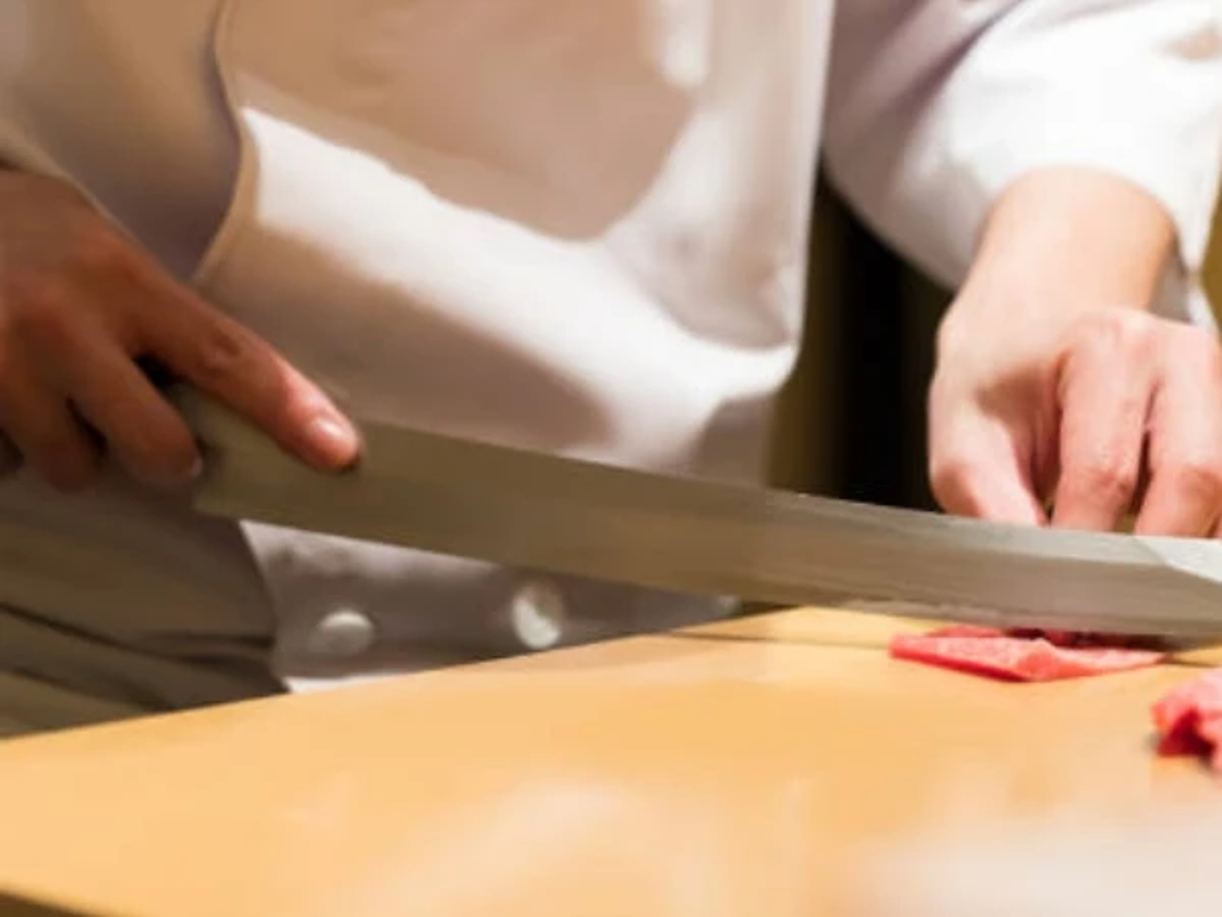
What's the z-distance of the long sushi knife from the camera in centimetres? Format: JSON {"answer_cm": 106.6}
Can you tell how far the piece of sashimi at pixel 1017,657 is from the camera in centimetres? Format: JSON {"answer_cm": 104.9}
